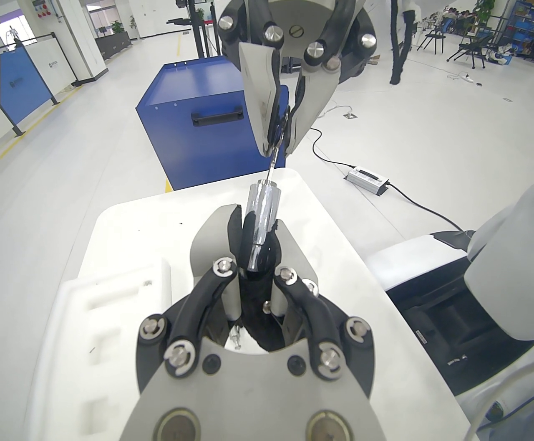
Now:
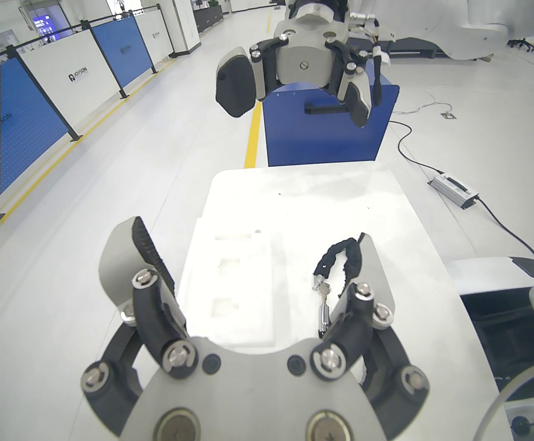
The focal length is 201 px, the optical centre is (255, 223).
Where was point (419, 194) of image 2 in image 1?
[339, 190]
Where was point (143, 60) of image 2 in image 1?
[40, 92]
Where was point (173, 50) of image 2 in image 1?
[76, 78]
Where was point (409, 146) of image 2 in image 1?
[321, 147]
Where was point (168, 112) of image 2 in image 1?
[71, 144]
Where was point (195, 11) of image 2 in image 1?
[98, 38]
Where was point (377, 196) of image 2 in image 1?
[289, 205]
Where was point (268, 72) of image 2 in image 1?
moved
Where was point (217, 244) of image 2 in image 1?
[90, 315]
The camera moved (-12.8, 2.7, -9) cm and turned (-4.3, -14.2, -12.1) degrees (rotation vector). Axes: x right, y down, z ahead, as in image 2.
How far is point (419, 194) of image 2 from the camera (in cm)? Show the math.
Match in image 1: (339, 190)
Lens distortion: too large to triangulate
Depth by eye: about 134.2 cm
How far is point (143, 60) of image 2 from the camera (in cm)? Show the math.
Match in image 1: (40, 92)
Lens distortion: too large to triangulate
Depth by eye: about 399.3 cm
